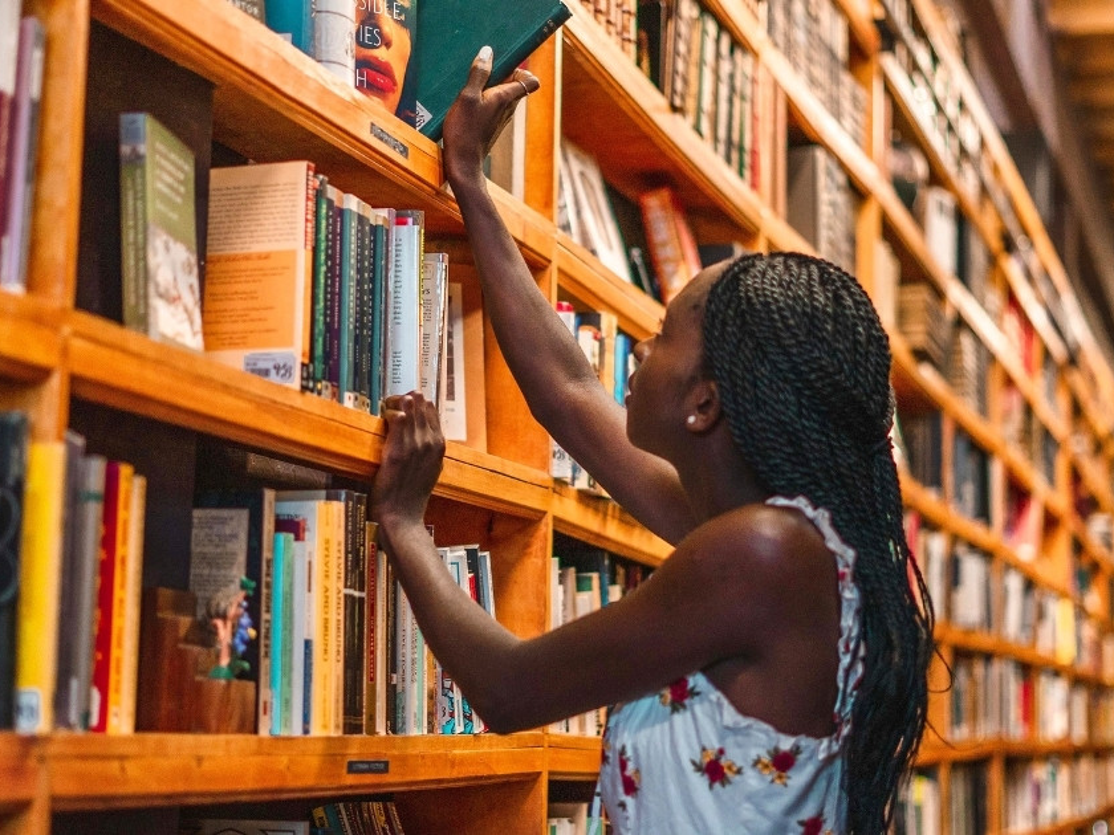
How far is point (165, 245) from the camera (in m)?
1.71
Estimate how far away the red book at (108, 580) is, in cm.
152.7
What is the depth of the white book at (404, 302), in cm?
212.9
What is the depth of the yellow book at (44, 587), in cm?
140.2
